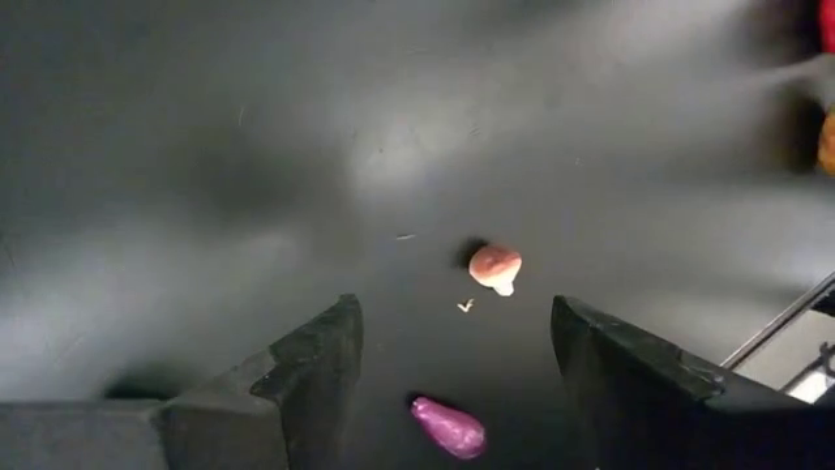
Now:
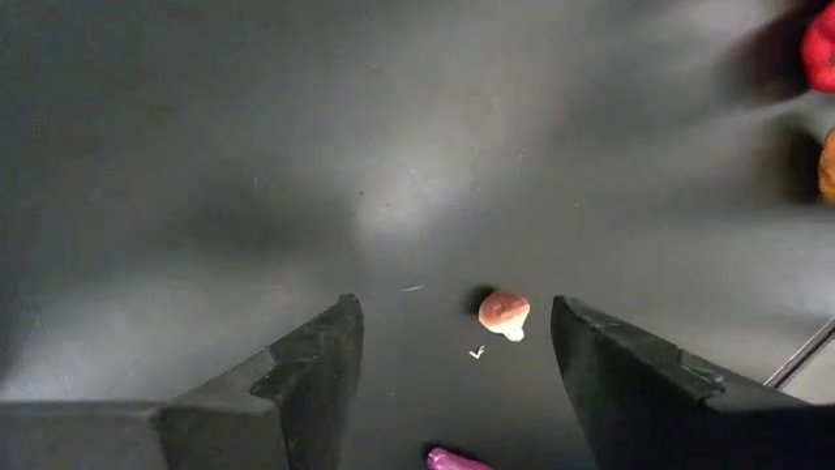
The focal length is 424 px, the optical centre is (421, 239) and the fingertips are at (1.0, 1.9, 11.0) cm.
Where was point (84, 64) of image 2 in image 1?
out of view
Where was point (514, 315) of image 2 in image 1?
[505, 269]
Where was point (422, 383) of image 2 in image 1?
[409, 334]
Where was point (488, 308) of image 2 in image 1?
[479, 262]
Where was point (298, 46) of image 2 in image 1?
out of view
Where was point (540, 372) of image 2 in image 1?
[527, 328]
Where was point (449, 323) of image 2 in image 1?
[440, 275]
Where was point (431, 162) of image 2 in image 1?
[429, 109]
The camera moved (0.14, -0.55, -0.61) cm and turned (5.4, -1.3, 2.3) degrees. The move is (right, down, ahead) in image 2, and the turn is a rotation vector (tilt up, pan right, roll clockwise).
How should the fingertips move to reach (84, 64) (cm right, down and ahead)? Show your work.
Match in image 1: out of view, so can't triangulate
Depth by eye ≈ 18.0 cm
Right of the camera ≈ -14.5 cm
Down from the camera ≈ -7.5 cm
From the fingertips = (right, down, depth) − fingertips = (-14.5, -7.5, 18.0) − (1.0, 1.9, 11.0) = (-15.5, -9.4, 7.0) cm
Would closing now pinch that exact spot? no
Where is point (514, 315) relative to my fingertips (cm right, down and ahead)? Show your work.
Match in image 1: (505, 269)
Lens distortion: small
Without the rotation = (505, 269) rotated by (-5.4, 1.3, -2.3) degrees = (518, 306)
Parallax in y = 306 − 315 = -9 px, too small to triangulate
Depth by eye ≈ 24.8 cm
Right of the camera = (x − centre x) × depth / focal length = (514 − 421) × 24.8 / 424 = 5.4 cm
Down from the camera = (y − centre y) × depth / focal length = (315 − 239) × 24.8 / 424 = 4.4 cm
From the fingertips = (right, down, depth) − fingertips = (5.4, 4.4, 24.8) − (1.0, 1.9, 11.0) = (4.4, 2.5, 13.8) cm
Would closing now pinch that exact spot? no
